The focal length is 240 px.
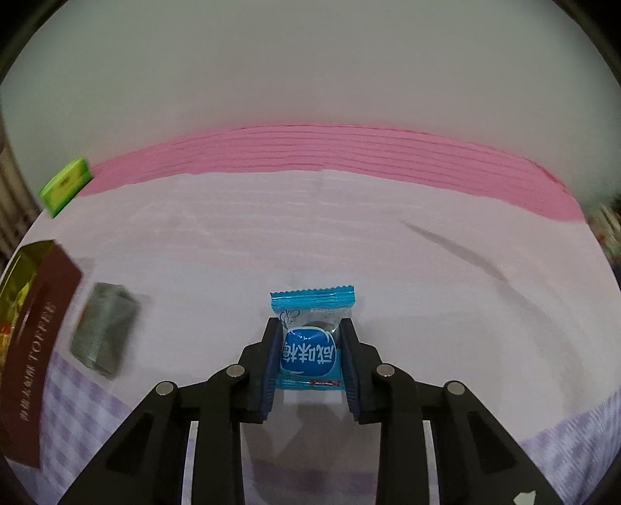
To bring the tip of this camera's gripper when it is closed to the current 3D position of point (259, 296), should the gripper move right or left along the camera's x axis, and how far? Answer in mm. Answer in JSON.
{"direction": "left", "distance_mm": 32}

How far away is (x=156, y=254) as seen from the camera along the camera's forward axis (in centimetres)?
17.0

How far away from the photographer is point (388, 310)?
132 mm

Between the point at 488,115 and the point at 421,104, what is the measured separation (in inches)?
4.85

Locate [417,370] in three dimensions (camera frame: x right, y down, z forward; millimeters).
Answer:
(57, 56, 108)

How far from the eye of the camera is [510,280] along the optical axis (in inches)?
5.44

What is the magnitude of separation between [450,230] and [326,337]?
5.71 inches

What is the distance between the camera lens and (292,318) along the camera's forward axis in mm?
111

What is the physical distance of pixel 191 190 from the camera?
22.6 centimetres

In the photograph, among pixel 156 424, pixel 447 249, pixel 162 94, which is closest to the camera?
pixel 156 424

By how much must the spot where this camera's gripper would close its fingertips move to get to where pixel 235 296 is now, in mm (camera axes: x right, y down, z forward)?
(-47, -17, 13)

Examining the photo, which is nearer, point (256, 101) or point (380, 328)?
point (380, 328)

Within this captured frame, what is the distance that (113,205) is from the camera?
234mm

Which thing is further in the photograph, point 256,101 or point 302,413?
point 256,101

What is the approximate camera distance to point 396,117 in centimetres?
29.2

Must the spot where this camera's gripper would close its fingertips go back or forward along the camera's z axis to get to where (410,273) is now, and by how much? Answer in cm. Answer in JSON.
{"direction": "forward", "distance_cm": 1.9}

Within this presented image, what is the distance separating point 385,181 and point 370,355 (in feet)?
0.603

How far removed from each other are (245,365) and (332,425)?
0.053 m

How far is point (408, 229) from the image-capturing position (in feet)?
0.571

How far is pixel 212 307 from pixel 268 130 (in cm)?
28.3

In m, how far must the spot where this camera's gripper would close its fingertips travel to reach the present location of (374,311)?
0.038

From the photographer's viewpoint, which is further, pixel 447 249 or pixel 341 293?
pixel 447 249

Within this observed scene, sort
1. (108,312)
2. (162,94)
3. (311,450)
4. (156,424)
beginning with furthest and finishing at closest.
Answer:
(162,94) → (108,312) → (311,450) → (156,424)

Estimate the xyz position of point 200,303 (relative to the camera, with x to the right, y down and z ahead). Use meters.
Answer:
(-0.069, 0.024, 0.140)

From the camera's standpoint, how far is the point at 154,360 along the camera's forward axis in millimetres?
115

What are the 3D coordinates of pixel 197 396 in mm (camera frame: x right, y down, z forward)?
(-39, 45, 67)

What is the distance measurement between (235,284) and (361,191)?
136 mm
